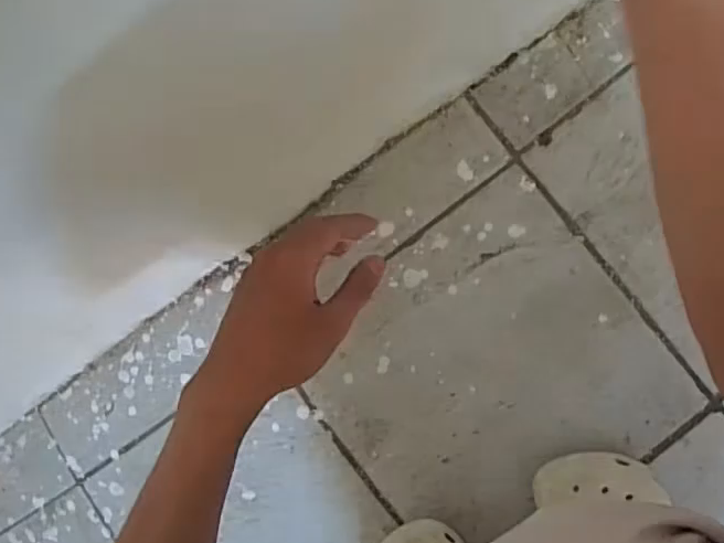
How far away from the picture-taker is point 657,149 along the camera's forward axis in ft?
0.850

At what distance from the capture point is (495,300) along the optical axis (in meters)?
0.624

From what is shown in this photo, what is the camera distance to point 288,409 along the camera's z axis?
2.175 ft

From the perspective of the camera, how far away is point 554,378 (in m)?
0.602

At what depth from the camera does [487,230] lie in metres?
0.631

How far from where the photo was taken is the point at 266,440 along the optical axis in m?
0.665

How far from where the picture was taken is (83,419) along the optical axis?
0.720 m

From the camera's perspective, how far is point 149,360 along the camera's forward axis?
0.704 meters

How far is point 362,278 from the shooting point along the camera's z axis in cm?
42.6
